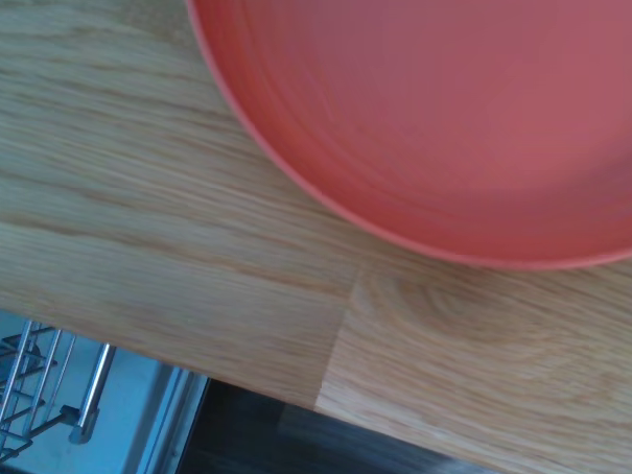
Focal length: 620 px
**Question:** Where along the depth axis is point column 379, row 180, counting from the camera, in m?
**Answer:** 0.225 metres

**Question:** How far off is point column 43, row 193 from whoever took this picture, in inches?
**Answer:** 9.9 inches

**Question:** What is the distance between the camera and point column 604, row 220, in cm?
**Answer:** 21.3 centimetres

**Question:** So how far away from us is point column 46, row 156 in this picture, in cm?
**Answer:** 25.2 centimetres

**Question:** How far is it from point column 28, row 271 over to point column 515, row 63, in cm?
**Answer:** 20.3 centimetres

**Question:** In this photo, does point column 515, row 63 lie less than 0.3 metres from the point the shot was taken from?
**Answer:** yep

